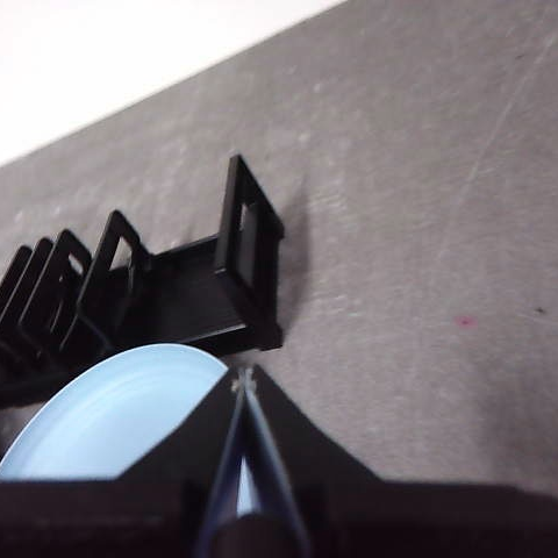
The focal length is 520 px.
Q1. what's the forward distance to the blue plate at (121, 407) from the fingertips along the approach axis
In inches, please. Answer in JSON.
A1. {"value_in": 8}

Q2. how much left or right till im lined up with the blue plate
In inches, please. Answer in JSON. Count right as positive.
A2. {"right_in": -3}

